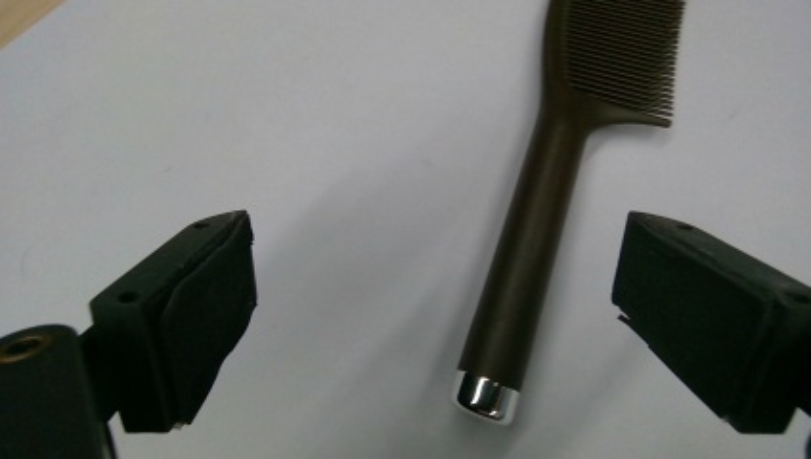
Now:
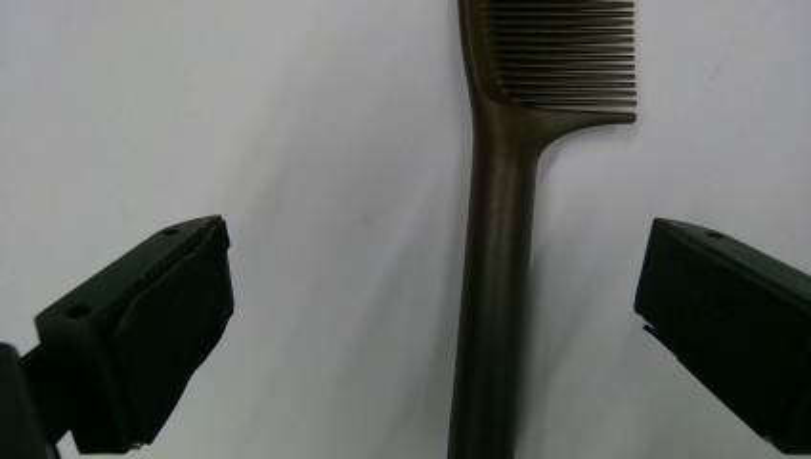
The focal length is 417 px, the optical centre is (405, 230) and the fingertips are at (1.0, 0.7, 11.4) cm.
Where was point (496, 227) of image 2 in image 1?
[544, 185]
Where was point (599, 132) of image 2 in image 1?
[638, 132]
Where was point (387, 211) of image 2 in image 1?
[446, 159]
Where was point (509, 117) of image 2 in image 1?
[570, 97]
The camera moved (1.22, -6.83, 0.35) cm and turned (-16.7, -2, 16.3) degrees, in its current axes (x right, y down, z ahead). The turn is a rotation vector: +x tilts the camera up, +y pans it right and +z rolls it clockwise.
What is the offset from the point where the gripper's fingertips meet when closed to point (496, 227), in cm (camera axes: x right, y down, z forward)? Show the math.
In image 1: (544, 185)
Lens distortion: small
With the camera's turn undone = (544, 185) rotated by (16.7, 2, -16.3) degrees = (536, 9)
Parallax in y = 9 - 227 = -218 px
Pixels from centre = 9 - 230 = -221 px
Depth = (focal length * move down - pixels from centre * move ahead) / parallax = (417 * (-6.83) - (-221) * 0.35) / (-218) = (-2848.11 - (-77.35)) / (-218) = -2770.76 / (-218) = 12.7 cm
Right of the camera = (x - centre x) * depth / focal length = (496 - 405) * 12.7 / 417 = 2.8 cm
Down from the camera = (y - centre y) * depth / focal length = (227 - 230) * 12.7 / 417 = -0.1 cm
Offset = (right, down, depth) - fingertips = (2.8, -0.1, 12.7) - (1.0, 0.7, 11.4) = (1.8, -0.8, 1.3) cm
Between the fingers? no
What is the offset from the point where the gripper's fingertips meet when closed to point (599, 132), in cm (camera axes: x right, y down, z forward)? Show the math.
In image 1: (638, 132)
Lens distortion: small
With the camera's turn undone = (638, 132) rotated by (16.7, 2, -16.3) degrees = (632, -92)
Parallax in y = -92 - 132 = -224 px
Pixels from centre = -92 - 230 = -322 px
Depth = (focal length * move down - pixels from centre * move ahead) / parallax = (417 * (-6.83) - (-322) * 0.35) / (-224) = (-2848.11 - (-112.7)) / (-224) = -2735.41 / (-224) = 12.2 cm
Right of the camera = (x - centre x) * depth / focal length = (599 - 405) * 12.2 / 417 = 5.7 cm
Down from the camera = (y - centre y) * depth / focal length = (132 - 230) * 12.2 / 417 = -2.9 cm
Offset = (right, down, depth) - fingertips = (5.7, -2.9, 12.2) - (1.0, 0.7, 11.4) = (4.7, -3.6, 0.8) cm
Between the fingers? no
